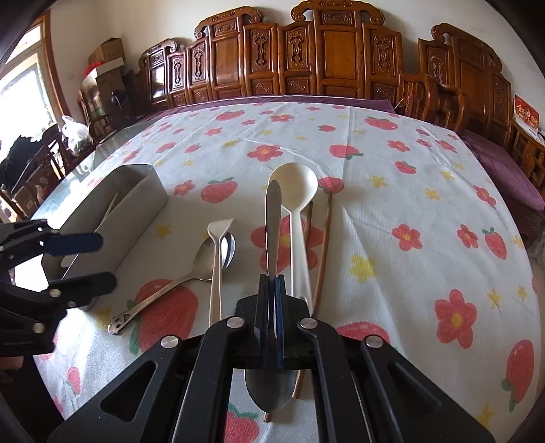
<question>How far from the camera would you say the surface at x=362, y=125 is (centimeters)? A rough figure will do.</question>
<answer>37</answer>
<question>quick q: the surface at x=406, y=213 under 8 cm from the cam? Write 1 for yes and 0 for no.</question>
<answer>0</answer>
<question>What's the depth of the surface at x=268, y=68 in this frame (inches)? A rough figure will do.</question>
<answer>38</answer>
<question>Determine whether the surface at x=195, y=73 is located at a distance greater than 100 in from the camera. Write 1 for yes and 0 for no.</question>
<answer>0</answer>
